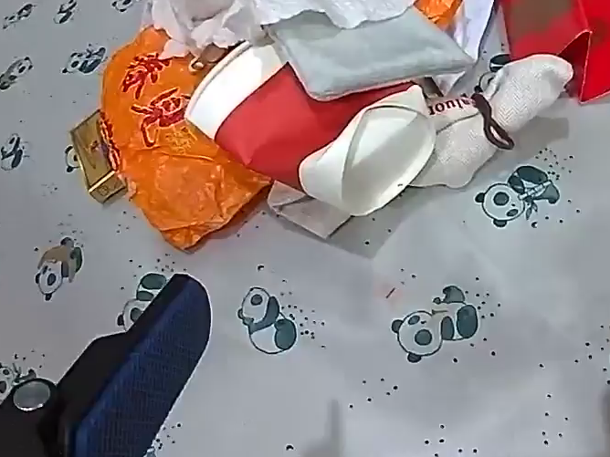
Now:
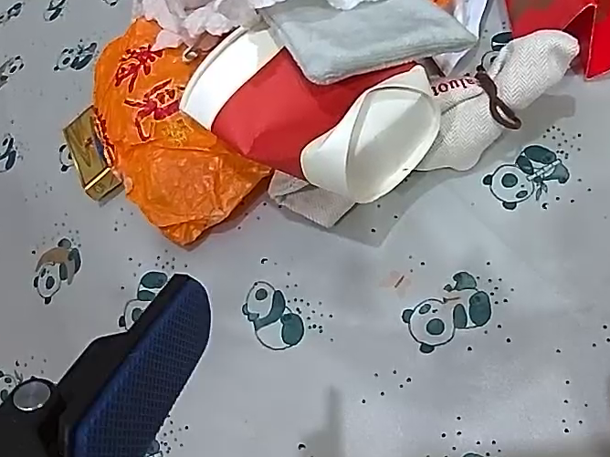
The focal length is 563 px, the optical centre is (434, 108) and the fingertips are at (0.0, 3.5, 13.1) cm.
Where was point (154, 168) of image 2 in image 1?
[158, 174]
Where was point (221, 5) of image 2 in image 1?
[228, 20]
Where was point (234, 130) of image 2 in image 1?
[236, 141]
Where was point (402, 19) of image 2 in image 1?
[402, 40]
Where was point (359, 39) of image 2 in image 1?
[360, 58]
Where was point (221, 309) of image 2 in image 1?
[219, 312]
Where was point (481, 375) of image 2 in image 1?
[466, 386]
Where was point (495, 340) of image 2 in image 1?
[480, 353]
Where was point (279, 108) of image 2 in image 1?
[281, 121]
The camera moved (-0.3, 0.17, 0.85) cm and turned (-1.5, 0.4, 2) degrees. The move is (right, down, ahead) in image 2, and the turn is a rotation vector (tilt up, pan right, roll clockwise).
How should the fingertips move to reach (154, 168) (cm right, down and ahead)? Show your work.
Match in image 1: (158, 174)
Lens distortion: too large to triangulate
Depth ≈ 24.0 cm
Right of the camera ≈ -13.1 cm
Down from the camera ≈ 2.8 cm
From the fingertips = (right, down, depth) - fingertips = (-13.1, 2.8, 24.0) - (0.0, 3.5, 13.1) = (-13.1, -0.7, 10.9) cm
Between the fingers? no
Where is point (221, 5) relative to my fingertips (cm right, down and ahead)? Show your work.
Match in image 1: (228, 20)
Lens distortion: too large to triangulate
Depth ≈ 23.8 cm
Right of the camera ≈ -9.6 cm
Down from the camera ≈ -4.6 cm
From the fingertips = (right, down, depth) - fingertips = (-9.6, -4.6, 23.8) - (0.0, 3.5, 13.1) = (-9.6, -8.1, 10.7) cm
Between the fingers? no
